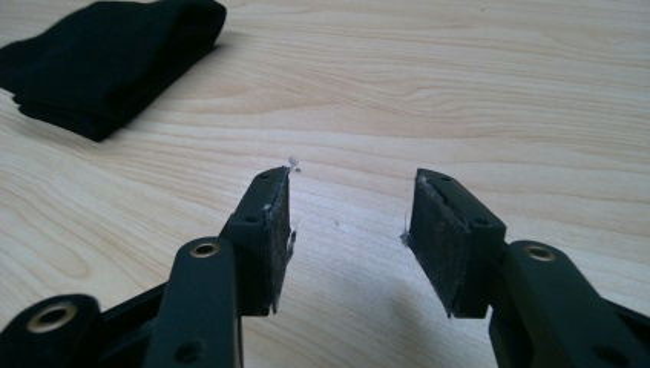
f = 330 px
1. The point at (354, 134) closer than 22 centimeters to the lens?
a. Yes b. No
a. Yes
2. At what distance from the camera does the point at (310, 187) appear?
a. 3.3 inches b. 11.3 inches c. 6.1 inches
c. 6.1 inches
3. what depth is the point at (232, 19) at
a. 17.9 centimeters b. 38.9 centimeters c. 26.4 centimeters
c. 26.4 centimeters
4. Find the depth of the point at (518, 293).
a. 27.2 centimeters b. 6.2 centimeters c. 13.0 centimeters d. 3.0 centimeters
b. 6.2 centimeters
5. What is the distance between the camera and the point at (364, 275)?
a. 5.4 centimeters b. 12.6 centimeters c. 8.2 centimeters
b. 12.6 centimeters
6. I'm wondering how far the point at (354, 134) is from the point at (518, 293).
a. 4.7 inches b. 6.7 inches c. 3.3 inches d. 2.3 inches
a. 4.7 inches
